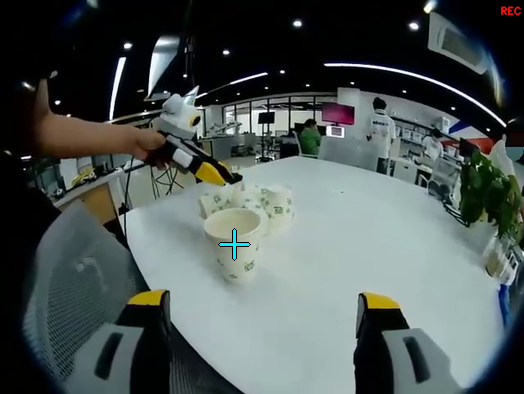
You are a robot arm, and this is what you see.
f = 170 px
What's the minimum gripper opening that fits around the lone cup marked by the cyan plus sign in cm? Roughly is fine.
6
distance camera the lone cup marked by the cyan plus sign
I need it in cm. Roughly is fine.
20
